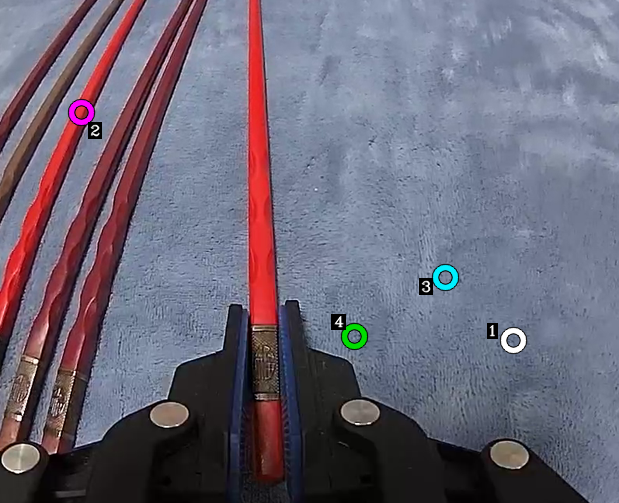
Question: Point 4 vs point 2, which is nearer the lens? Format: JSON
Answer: {"answer": "point 4"}

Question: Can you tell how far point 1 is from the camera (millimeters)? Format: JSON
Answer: {"answer_mm": 120}

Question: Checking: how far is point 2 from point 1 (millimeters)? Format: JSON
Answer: {"answer_mm": 175}

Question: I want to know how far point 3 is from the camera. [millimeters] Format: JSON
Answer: {"answer_mm": 131}

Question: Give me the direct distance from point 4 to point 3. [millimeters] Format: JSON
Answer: {"answer_mm": 30}

